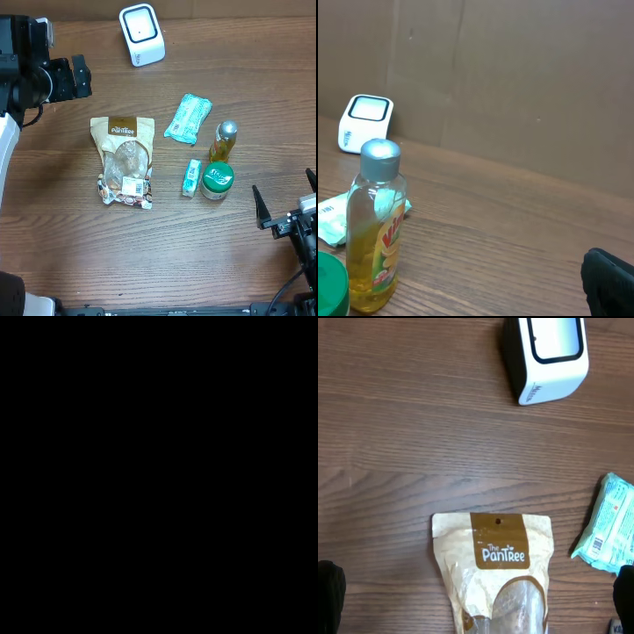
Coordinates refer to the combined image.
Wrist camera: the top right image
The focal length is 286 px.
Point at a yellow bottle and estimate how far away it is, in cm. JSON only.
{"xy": [377, 237], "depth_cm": 23.3}
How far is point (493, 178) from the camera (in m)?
0.559
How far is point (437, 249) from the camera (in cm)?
35.9
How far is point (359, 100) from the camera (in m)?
0.593
